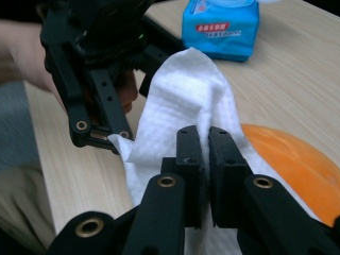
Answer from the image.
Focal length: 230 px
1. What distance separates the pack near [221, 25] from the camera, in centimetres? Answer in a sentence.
The depth of the pack near [221, 25] is 33.0 centimetres.
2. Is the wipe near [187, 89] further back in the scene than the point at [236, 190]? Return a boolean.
true
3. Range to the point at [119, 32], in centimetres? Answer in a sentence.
The point at [119, 32] has a depth from the camera of 15.9 centimetres.
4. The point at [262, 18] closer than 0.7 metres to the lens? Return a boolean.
true
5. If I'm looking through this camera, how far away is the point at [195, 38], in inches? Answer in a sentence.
The camera sees the point at [195, 38] at a depth of 13.6 inches.
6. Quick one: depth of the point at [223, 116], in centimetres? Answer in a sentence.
Looking through the camera, the point at [223, 116] is about 13.0 centimetres away.
